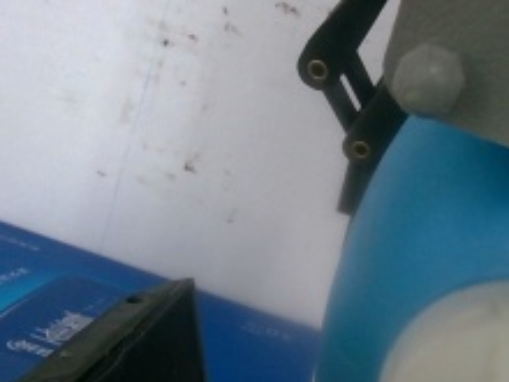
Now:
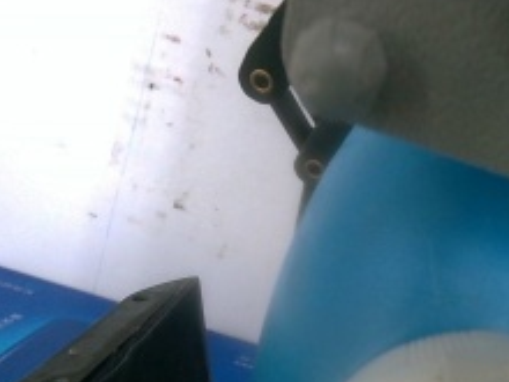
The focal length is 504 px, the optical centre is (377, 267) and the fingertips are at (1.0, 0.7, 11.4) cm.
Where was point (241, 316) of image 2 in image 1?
[249, 282]
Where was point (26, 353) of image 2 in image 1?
[35, 304]
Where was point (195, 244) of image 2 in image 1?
[205, 207]
